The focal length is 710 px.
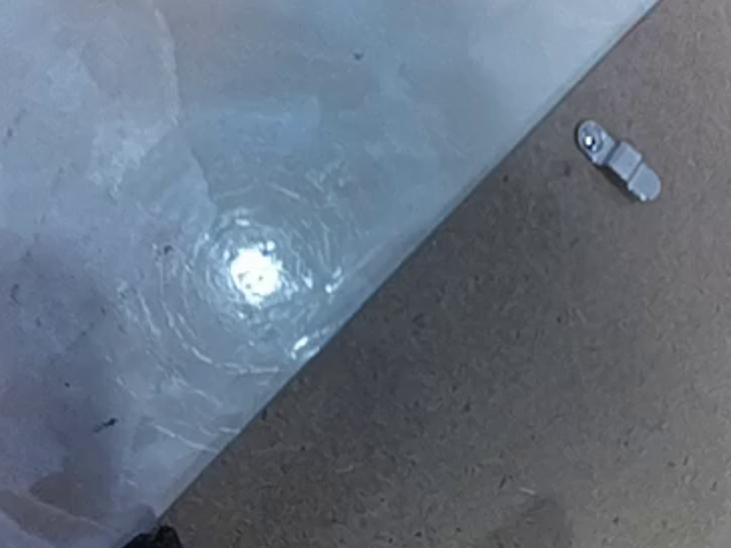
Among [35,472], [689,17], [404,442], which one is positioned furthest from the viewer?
[689,17]

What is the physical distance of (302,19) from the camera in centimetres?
13.3

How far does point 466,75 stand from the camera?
14.4cm

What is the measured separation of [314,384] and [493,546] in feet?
0.166

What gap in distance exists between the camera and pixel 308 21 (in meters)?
0.134

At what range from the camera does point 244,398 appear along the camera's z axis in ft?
0.411

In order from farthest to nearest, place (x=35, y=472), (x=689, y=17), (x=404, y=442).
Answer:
(x=689, y=17)
(x=404, y=442)
(x=35, y=472)

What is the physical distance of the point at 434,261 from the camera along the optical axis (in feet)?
0.453

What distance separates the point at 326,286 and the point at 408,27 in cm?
5.6

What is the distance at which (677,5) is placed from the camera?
164mm

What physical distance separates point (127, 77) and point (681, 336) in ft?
0.436

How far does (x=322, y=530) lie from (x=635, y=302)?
85mm

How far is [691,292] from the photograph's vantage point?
6.20 inches

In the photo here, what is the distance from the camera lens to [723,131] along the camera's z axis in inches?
6.52

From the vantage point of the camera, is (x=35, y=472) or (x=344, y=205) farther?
(x=344, y=205)

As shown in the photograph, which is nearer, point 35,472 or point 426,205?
point 35,472

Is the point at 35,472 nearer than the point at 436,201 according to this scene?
Yes

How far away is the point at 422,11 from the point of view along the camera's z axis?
14.2 centimetres

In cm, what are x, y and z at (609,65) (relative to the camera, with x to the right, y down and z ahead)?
(5.7, -4.9, 15.5)

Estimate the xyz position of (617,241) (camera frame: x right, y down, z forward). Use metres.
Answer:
(0.056, -0.007, 0.152)

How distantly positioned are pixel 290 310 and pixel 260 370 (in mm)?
12

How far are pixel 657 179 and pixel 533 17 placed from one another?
48 millimetres

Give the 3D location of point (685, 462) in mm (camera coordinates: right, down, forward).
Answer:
(75, 46, 153)
